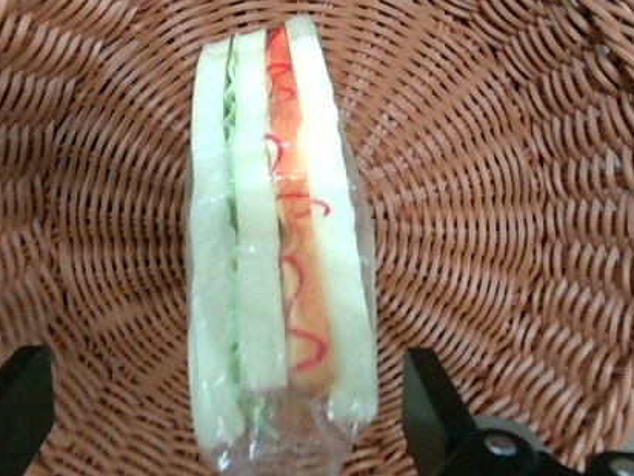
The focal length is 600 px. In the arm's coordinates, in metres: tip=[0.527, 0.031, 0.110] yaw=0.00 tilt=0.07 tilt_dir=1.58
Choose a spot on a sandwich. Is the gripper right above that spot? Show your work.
Sandwich: pixel (274, 217)
Where the gripper would land: (232, 356)
Offset right in the image: about 0.012 m
Offset up in the image: about 0.035 m
Image right, in the arm's axes = (cos(yaw), sin(yaw)) = (cos(0.00), sin(0.00)) = (1.000, 0.000)
Image up, in the arm's axes = (-sin(yaw), cos(yaw)) = (0.000, 1.000)
Move = offset right * image right + offset up * image up = 0.012 * (1.000, 0.000) + 0.035 * (0.000, 1.000) = (0.012, 0.035) m
Target = tip + move = (0.527, 0.031) + (0.012, 0.035) = (0.539, 0.066) m
Distance to move = sqrt(0.012^2 + 0.035^2) = 0.037 m
Lined up (within 0.02 m)? 0.037 >= 0.02, so no
